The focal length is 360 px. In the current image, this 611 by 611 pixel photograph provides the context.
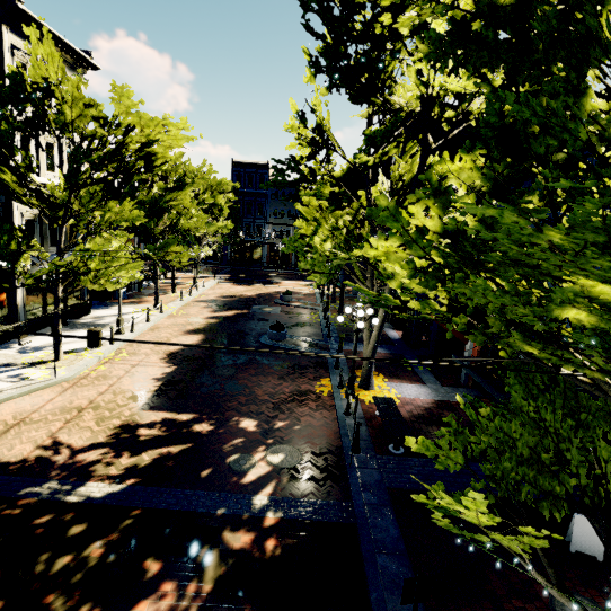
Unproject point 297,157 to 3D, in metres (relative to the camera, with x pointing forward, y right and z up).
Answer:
(15.01, -0.37, 6.32)

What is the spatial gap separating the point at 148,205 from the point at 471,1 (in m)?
20.7

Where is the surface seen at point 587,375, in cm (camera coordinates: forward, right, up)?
(343, 260, -64)

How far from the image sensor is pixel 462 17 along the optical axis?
328 centimetres

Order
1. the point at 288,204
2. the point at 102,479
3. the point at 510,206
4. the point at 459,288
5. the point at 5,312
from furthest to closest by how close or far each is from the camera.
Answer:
the point at 288,204, the point at 5,312, the point at 102,479, the point at 459,288, the point at 510,206

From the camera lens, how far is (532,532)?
11.0 feet

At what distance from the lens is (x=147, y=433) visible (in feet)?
34.9

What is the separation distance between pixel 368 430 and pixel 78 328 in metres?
15.8

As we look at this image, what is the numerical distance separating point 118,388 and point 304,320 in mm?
13298

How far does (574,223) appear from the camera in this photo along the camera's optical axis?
1.90 meters

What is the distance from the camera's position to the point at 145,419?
11316 millimetres

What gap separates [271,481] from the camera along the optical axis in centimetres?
917

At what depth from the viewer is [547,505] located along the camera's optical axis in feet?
12.9

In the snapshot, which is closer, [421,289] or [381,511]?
[421,289]

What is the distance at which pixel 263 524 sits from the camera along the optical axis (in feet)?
25.9

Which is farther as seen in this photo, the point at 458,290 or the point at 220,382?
the point at 220,382

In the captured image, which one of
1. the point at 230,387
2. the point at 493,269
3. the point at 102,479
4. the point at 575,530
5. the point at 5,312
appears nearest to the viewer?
the point at 493,269

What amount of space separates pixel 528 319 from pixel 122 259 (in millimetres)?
15331

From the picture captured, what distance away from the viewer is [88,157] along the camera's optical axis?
38.4ft

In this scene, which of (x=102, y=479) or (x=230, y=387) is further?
(x=230, y=387)

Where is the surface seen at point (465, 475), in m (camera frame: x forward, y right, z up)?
(9.86, 4.20, -4.45)

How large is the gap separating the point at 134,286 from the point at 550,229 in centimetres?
3038

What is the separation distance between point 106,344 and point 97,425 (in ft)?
23.0
